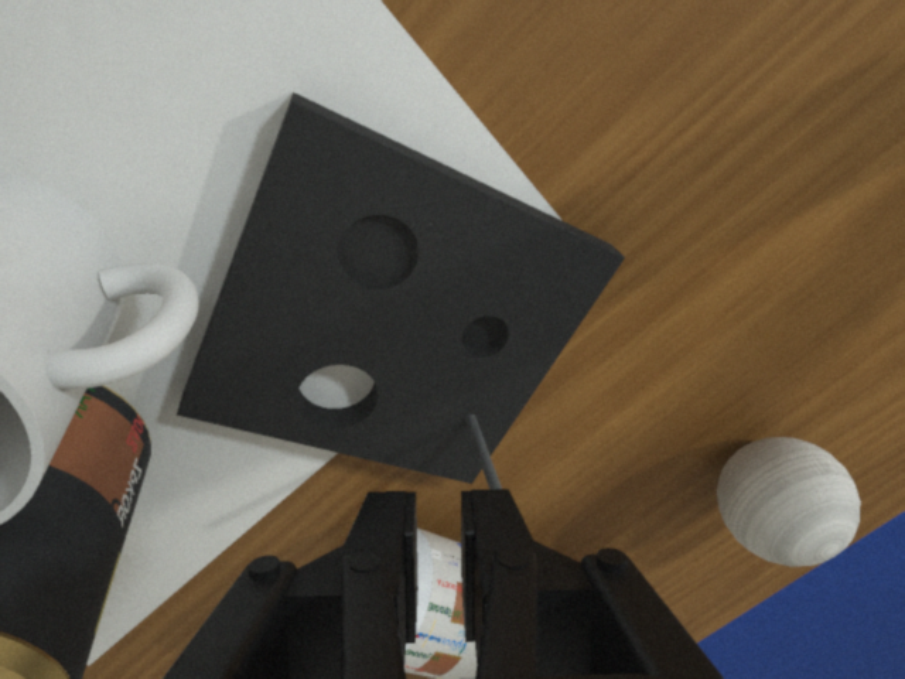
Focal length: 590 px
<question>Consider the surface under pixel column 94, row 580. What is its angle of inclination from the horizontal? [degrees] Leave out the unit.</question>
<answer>90</answer>
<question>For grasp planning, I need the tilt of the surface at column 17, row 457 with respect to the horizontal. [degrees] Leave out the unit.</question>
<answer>90</answer>
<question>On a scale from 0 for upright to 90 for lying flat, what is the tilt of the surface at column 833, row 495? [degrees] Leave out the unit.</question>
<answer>40</answer>
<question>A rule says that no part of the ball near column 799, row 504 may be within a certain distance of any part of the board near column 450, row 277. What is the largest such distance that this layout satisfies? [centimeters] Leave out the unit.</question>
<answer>13.1</answer>
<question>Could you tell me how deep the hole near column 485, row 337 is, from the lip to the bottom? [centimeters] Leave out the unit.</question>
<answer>0.8</answer>
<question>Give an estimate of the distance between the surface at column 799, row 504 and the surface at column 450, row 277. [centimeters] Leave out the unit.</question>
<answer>20.8</answer>
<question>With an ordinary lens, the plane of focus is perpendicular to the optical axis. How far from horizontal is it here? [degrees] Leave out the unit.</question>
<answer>35</answer>
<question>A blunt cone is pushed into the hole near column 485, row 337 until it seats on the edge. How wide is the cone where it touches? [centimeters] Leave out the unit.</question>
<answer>2.0</answer>
